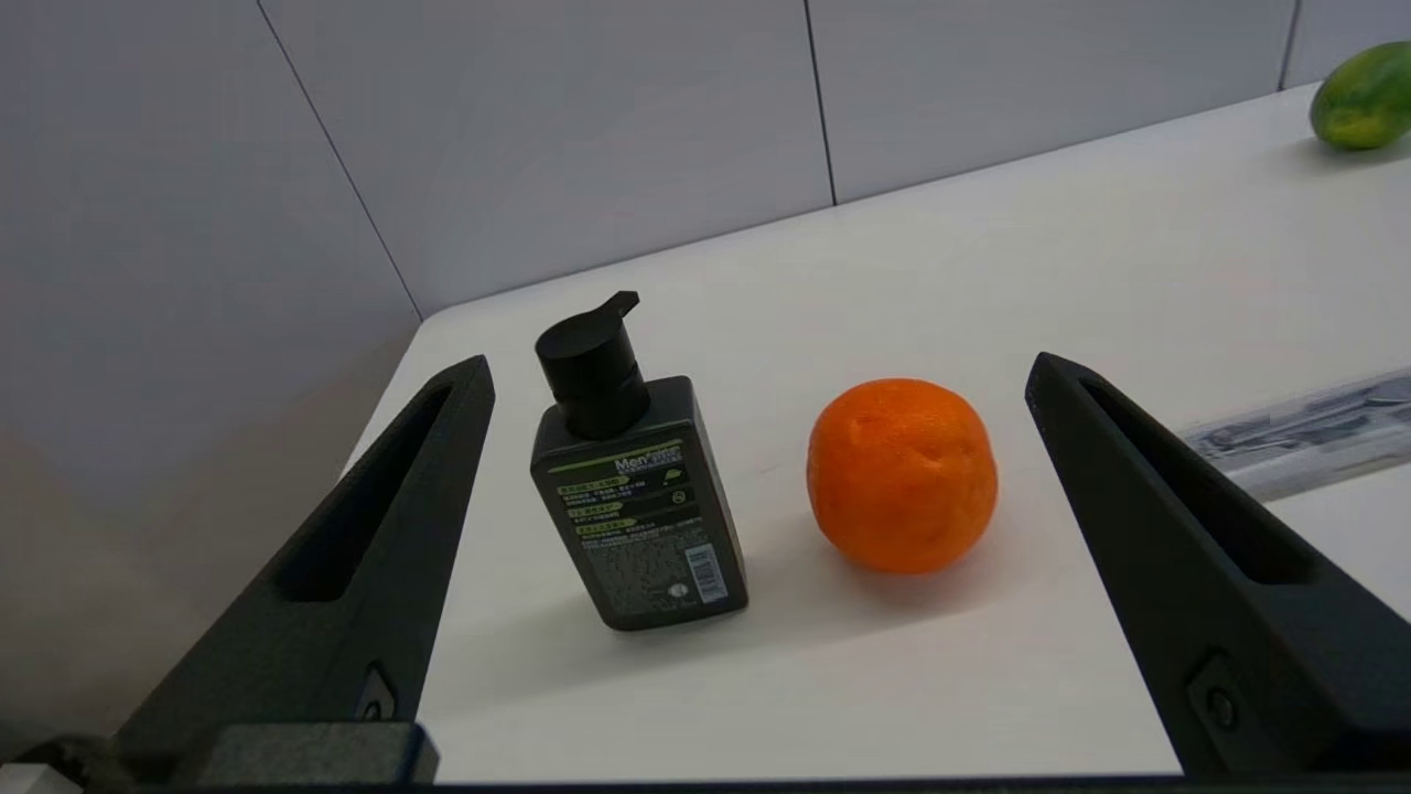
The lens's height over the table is 24.5 centimeters.
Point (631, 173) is 7.6 centimeters above the table.
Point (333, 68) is 21.2 centimeters above the table.
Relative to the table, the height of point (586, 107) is 13.6 centimeters.
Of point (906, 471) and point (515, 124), point (906, 471) is lower.
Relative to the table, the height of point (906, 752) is 0.0 centimeters.
